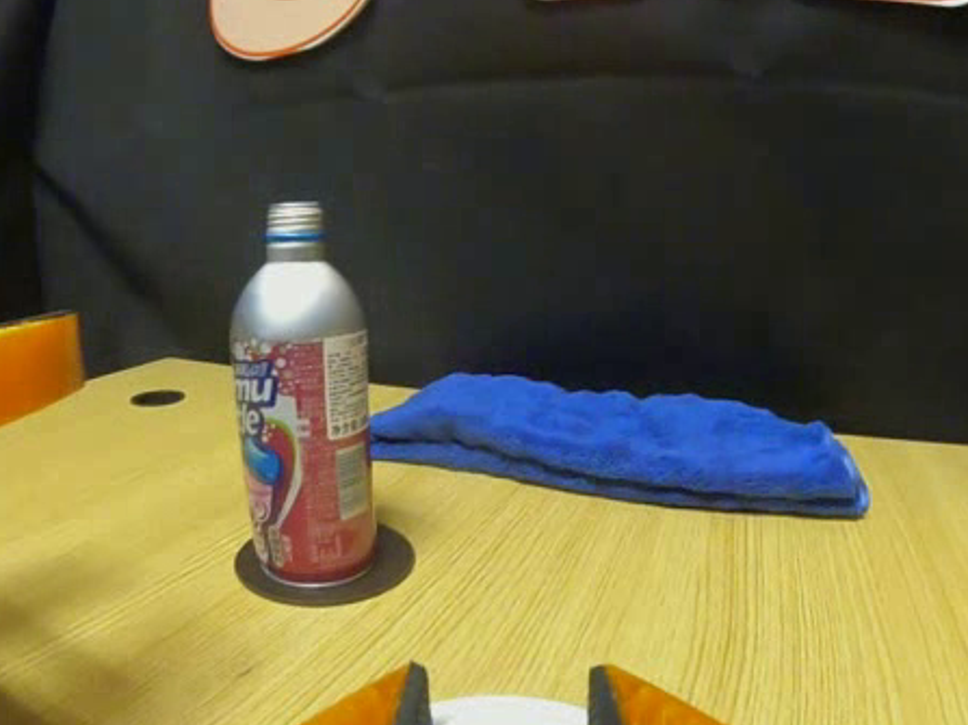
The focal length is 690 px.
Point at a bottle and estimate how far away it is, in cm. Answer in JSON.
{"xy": [293, 317], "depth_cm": 26.9}
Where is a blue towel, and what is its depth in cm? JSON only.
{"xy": [689, 453], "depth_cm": 44.3}
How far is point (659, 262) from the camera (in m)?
0.526
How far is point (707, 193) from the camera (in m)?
0.489
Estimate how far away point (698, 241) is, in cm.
50.6
